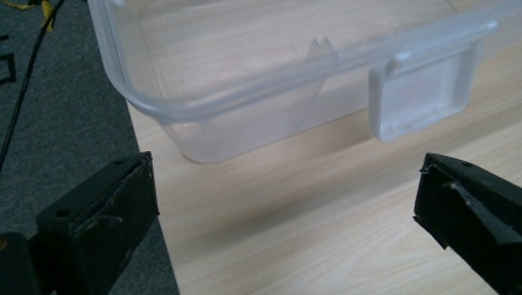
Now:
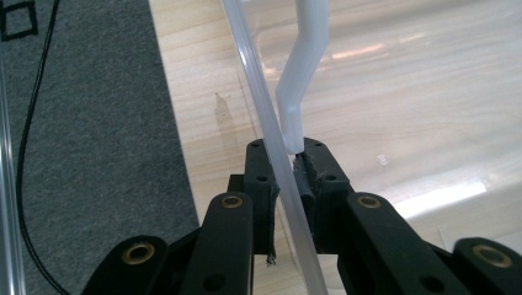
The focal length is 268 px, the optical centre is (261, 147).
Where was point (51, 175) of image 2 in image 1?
[22, 209]
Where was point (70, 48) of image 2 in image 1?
[46, 90]
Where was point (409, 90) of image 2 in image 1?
[285, 25]
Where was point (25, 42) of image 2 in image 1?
[2, 89]
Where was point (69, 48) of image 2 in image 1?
[45, 90]
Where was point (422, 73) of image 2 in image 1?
[294, 14]
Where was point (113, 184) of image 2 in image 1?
hidden
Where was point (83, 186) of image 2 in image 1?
hidden
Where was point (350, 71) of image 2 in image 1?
[242, 16]
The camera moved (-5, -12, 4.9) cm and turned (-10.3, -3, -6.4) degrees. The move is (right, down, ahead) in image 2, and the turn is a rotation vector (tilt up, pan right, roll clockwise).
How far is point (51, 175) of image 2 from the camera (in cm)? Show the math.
Same point in image 1: (22, 209)
Lens distortion: small
With the camera's turn undone = (22, 209) rotated by (10.3, 3, 6.4) degrees = (47, 134)
Shift in y = 134 - 175 = -41 px
Pixels from centre = 134 - 147 = -13 px
Depth = (focal length × move down - pixels from centre × move ahead) / shift = (268 × (-12) - (-13) × 4.9) / (-41) = (-3216 - (-63.7)) / (-41) = -3152.3 / (-41) = 76.9 cm
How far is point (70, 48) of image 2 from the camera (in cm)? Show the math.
Same point in image 1: (46, 90)
Lens distortion: small
With the camera's turn undone = (46, 90) rotated by (10.3, 3, 6.4) degrees = (66, 17)
Shift in y = 17 - 48 = -31 px
Pixels from centre = 17 - 147 = -130 px
Depth = (focal length × move down - pixels from centre × move ahead) / shift = (268 × (-12) - (-130) × 4.9) / (-31) = (-3216 - (-637)) / (-31) = -2579 / (-31) = 83.2 cm
